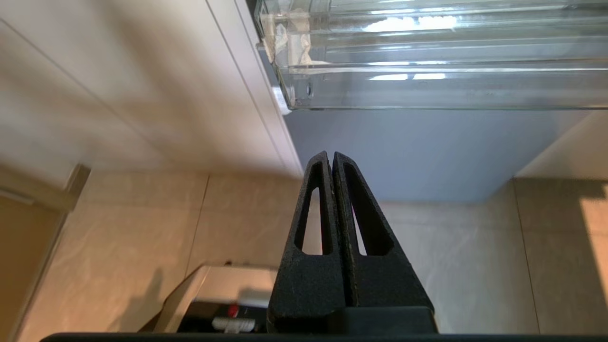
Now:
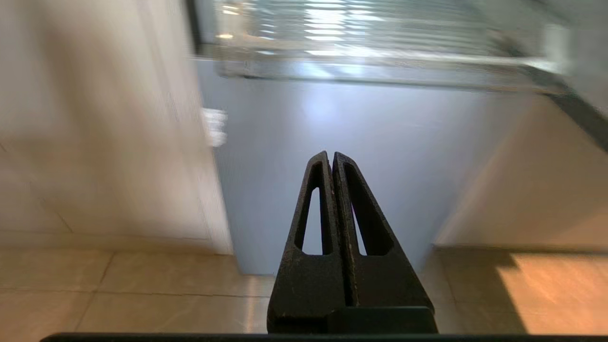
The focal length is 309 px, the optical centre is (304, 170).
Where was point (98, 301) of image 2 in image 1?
[204, 216]
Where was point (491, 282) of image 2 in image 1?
[569, 211]
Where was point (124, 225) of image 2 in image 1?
[213, 158]
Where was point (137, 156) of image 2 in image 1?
[215, 112]
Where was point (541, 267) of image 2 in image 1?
out of view
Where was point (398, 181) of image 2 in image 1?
[472, 135]
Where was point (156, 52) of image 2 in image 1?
[219, 28]
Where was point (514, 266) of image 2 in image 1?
[601, 196]
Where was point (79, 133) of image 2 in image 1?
[165, 96]
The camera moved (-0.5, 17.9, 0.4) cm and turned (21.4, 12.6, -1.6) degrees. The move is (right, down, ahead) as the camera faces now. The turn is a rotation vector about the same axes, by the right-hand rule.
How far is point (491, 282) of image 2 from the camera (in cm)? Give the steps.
Match in image 1: (569, 211)
Lens distortion: small
With the camera's turn undone = (569, 211) rotated by (-21.4, -12.6, 1.6) degrees = (489, 331)
Disparity in y = 331 - 282 = 49 px
Pixels from centre = 331 - 170 = 161 px
Depth = (focal length · move down - pixels from centre · move ahead) / disparity = (309 · 17.9 - 161 · 0.4) / 49 = (5531.1 - 64.4) / 49 = 5466.7 / 49 = 111.6 cm
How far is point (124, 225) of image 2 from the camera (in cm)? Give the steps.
Match in image 1: (213, 158)
Lens distortion: small
With the camera's turn undone = (213, 158) rotated by (-21.4, -12.6, 1.6) degrees = (122, 279)
Disparity in y = 279 - 225 = 54 px
Pixels from centre = 279 - 170 = 109 px
Depth = (focal length · move down - pixels from centre · move ahead) / disparity = (309 · 17.9 - 109 · 0.4) / 54 = (5531.1 - 43.6) / 54 = 5487.5 / 54 = 101.6 cm
